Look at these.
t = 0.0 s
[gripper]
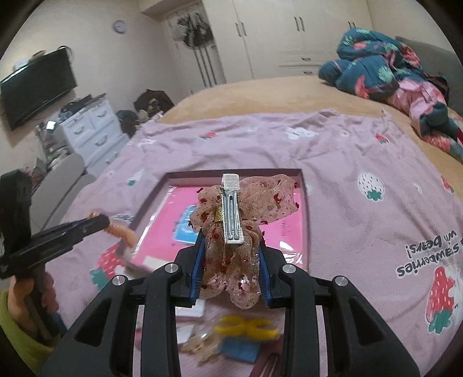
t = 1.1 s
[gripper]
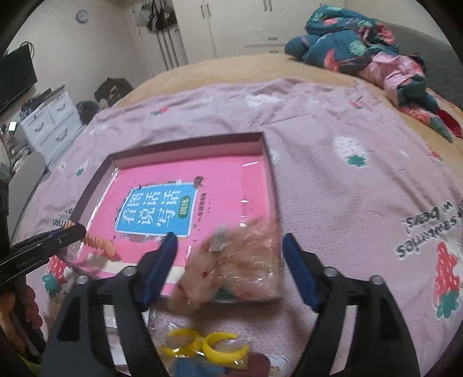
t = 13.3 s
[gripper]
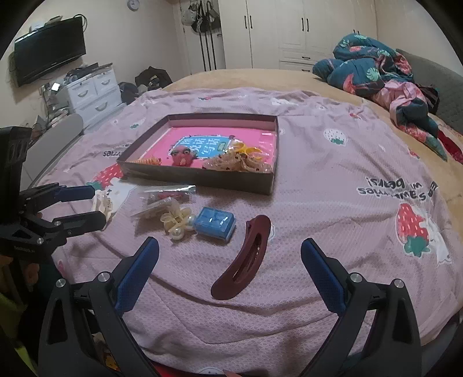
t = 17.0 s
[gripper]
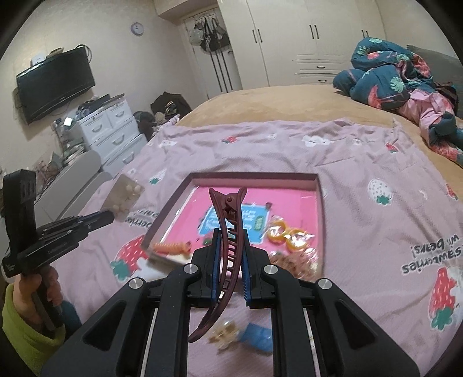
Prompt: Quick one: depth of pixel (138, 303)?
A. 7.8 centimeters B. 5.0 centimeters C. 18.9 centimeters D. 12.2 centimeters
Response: B

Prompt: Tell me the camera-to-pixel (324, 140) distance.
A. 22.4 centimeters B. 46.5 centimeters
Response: B

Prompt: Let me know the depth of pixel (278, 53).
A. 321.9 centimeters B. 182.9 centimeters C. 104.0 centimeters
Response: B

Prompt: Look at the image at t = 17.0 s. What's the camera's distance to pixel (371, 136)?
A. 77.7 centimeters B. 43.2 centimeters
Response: B

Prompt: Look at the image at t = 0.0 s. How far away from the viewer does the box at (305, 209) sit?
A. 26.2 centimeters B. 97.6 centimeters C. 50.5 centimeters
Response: A

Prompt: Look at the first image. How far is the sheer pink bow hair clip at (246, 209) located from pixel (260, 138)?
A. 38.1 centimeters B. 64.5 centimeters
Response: A

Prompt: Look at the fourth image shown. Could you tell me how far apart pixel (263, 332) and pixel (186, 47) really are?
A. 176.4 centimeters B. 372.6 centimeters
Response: B

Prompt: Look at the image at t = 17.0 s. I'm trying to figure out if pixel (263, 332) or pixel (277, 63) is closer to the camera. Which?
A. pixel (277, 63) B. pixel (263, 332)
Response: B

